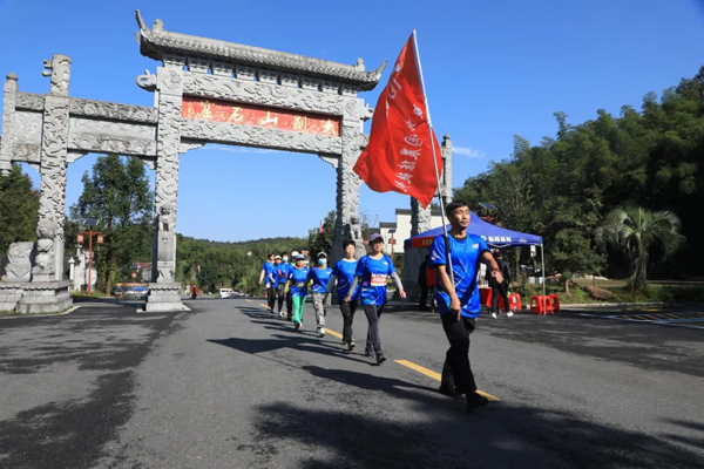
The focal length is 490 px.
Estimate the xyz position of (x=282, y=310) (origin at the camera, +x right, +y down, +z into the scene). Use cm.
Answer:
(-224, 242, 1575)

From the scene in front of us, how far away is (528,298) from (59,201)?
18.1 m

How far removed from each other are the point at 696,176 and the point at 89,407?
34364 mm

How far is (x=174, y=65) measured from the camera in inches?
705

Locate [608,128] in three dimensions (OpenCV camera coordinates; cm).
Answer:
(2013, -834, 3859)

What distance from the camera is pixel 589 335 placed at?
9.84 meters

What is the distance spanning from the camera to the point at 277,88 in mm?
19172

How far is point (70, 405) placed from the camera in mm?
4660

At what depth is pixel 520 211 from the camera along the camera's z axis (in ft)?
84.3

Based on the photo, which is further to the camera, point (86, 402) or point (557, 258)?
point (557, 258)

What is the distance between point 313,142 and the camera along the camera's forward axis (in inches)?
781

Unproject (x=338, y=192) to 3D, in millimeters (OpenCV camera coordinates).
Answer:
(-568, -1753, 20688)

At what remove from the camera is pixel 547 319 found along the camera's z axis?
1313 cm

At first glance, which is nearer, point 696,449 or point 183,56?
point 696,449

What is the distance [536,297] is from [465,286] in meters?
11.4

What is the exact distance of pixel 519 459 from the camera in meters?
3.26

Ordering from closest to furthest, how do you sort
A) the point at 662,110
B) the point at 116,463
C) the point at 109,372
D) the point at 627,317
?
the point at 116,463
the point at 109,372
the point at 627,317
the point at 662,110

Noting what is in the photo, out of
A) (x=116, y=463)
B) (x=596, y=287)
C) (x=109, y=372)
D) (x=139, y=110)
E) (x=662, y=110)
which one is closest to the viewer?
(x=116, y=463)

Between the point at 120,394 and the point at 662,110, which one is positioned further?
the point at 662,110

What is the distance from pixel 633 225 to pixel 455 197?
120 ft

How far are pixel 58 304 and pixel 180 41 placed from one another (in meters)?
9.78

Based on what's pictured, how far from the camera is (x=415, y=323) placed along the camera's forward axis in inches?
483

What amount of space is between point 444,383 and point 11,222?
98.5 feet
